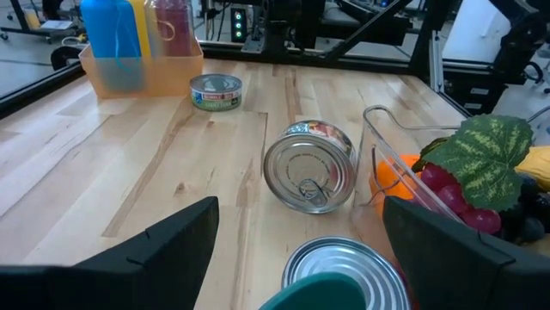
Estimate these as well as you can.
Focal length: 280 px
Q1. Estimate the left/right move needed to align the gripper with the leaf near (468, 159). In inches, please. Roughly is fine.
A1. 4 inches right

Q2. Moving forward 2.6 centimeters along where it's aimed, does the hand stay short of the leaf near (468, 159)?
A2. Yes

